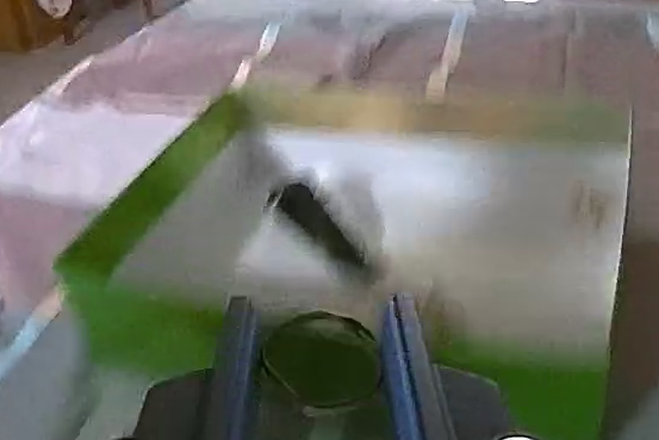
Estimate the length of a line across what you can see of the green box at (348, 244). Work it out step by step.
Real size ≈ 29.1 cm
Edges: (105, 209), (614, 284)
Size in the image = √((614 - 105)² + (284 - 209)²) = 514 px
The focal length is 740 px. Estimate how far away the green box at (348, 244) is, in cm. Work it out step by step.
Distance = focal length × real size / size in the image = 740 × 29.1 / 514 = 41.9 cm
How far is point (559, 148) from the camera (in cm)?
43.7
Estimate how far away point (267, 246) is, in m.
0.465
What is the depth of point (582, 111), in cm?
42.4
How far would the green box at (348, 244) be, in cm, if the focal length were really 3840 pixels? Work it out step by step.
Distance = focal length × real size / size in the image = 3840 × 29.1 / 514 = 217.4 cm
